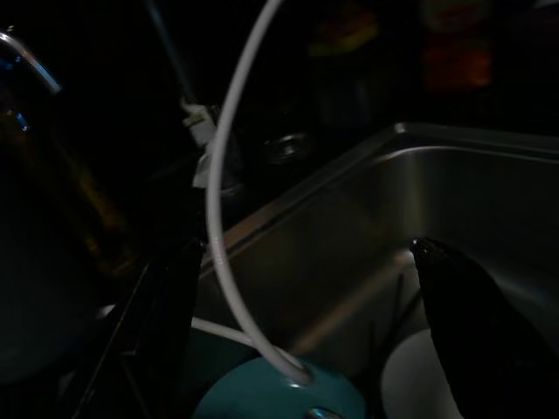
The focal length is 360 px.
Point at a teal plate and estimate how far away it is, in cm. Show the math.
Position in the image: (279, 397)
Edges: (210, 388), (355, 388)
Apparent span = 355 − 210 = 145 px
Physical span ≈ 16.6 cm
Depth = focal length × physical span ÷ apparent span = 360 × 16.6 ÷ 145 = 41.2 cm
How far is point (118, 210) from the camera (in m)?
0.37
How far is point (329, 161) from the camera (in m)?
0.46
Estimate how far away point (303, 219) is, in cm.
43.1
